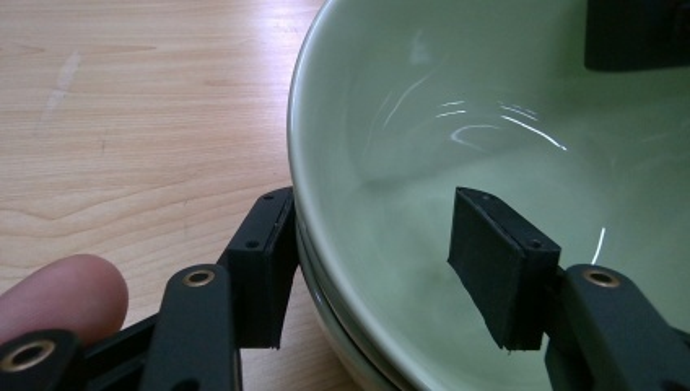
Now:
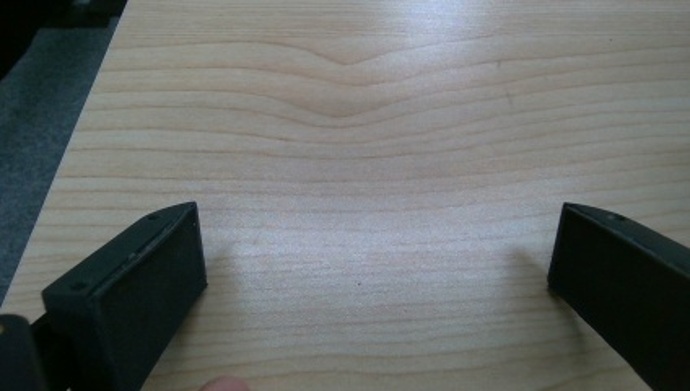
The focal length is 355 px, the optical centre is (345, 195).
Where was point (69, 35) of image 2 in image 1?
out of view
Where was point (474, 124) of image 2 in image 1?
[153, 255]
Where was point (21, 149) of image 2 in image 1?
out of view
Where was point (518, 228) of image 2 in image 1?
hidden
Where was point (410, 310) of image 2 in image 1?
out of view
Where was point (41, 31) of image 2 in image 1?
out of view
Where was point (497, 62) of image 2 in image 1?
[185, 201]
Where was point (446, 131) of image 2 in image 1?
[128, 264]
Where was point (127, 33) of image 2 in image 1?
out of view
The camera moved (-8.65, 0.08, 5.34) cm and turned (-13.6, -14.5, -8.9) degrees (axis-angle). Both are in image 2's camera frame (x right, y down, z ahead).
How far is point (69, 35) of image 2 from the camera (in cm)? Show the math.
Same point in image 1: out of view, so can't triangulate
Depth by eye ≈ 106.0 cm
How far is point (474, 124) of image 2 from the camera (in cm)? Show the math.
Same point in image 1: (153, 255)
Lens distortion: small
Corrected for the turn = (153, 255) rotated by (13.6, 14.5, 8.9) degrees = (258, 148)
Parallax in x = 258 - 474 = -216 px
Pixels from centre = 258 - 345 = -87 px
Depth = (focal length * move right - pixels from centre * move ahead) / parallax = (355 * (-8.65) - (-87) * 5.34) / (-216) = (-3070.75 - (-464.58)) / (-216) = -2606.17 / (-216) = 12.1 cm
